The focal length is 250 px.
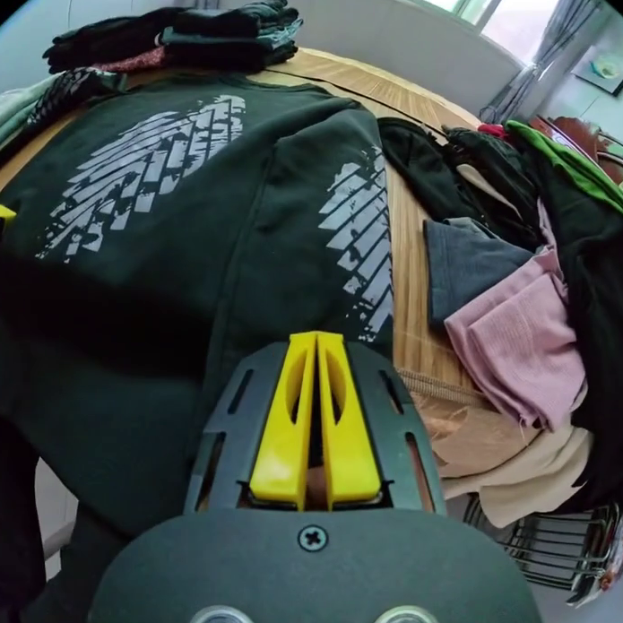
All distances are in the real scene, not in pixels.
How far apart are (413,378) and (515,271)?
216mm

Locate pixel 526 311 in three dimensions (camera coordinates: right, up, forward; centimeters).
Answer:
(23.8, 1.0, 22.0)

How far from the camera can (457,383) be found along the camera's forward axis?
210mm

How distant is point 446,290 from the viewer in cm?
24.7

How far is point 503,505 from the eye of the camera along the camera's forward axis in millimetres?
248

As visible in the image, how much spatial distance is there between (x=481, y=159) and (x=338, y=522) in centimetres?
63.1

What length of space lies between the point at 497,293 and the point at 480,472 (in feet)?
0.864

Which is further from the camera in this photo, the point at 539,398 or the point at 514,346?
the point at 514,346

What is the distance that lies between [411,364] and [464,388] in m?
0.062

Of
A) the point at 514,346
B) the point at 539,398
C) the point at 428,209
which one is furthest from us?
the point at 428,209

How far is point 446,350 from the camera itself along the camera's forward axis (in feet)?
0.740

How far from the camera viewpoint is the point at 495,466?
251 mm

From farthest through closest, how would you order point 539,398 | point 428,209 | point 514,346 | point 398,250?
point 428,209, point 398,250, point 514,346, point 539,398

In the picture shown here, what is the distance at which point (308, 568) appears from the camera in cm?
3.3

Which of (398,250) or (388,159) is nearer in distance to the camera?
(398,250)

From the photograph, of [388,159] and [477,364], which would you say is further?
[388,159]

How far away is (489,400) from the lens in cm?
19.6

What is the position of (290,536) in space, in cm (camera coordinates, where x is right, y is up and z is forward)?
(-0.5, -4.6, 3.9)

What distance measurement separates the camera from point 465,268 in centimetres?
26.5

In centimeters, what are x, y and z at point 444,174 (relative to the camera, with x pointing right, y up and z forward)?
(24.0, 26.4, 40.1)

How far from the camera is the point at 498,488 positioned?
0.270 meters

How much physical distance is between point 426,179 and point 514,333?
292mm

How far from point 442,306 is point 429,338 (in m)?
0.037
